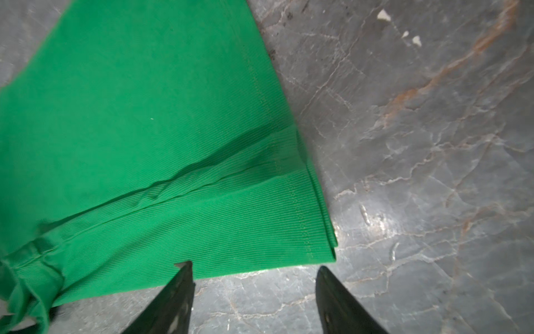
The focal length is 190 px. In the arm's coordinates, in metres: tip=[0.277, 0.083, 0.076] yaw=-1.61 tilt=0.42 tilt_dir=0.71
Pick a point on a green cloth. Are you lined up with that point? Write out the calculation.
Green cloth: pixel (156, 168)
Going straight down, the gripper lands at: (277, 220)
Offset right in the image ≈ -0.117 m
Offset up in the image ≈ 0.034 m
Image right, in the arm's axes = (cos(yaw), sin(yaw)) = (cos(-1.61), sin(-1.61)) = (-0.039, -0.999)
Image up, in the arm's axes = (-sin(yaw), cos(yaw)) = (0.999, -0.039)
Move = offset right * image right + offset up * image up = -0.117 * (-0.039, -0.999) + 0.034 * (0.999, -0.039) = (0.039, 0.116) m
New position = tip + move = (0.277, 0.083) + (0.039, 0.116) = (0.316, 0.199) m
Distance to move = sqrt(0.039^2 + 0.116^2) = 0.122 m
Lined up (within 0.02 m)? 0.122 >= 0.02, so no
